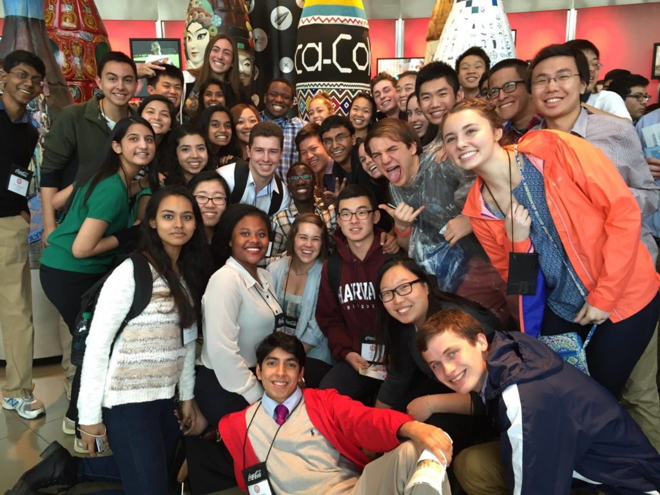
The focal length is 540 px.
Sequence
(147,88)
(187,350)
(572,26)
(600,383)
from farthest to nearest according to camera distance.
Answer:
(572,26) > (147,88) > (187,350) > (600,383)

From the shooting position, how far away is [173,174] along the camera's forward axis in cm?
330

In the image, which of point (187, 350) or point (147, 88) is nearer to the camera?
point (187, 350)

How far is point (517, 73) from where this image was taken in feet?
9.41

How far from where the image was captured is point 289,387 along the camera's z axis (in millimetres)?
2322

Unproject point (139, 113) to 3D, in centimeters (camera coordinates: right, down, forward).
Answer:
(-121, -85, 342)

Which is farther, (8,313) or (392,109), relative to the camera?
(392,109)

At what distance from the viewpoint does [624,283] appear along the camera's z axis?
191 cm

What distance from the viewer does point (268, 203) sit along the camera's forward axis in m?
3.40

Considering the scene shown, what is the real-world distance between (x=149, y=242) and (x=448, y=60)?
108 inches

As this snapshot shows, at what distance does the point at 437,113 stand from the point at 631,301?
1405 millimetres

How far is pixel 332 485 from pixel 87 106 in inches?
103

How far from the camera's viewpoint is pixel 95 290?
2242 mm

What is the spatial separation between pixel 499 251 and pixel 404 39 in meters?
8.50

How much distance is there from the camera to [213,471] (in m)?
2.56

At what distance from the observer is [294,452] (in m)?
2.23

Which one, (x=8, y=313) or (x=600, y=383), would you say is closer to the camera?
(x=600, y=383)

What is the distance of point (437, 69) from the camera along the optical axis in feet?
9.47

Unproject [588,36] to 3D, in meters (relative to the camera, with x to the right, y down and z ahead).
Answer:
(4.36, -3.56, 9.11)

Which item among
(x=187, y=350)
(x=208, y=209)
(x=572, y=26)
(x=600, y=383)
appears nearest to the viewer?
(x=600, y=383)

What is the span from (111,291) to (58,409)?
5.46 feet

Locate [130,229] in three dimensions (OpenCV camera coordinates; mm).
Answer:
(-1060, -94, 2867)

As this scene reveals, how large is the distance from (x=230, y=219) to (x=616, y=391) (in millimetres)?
1956
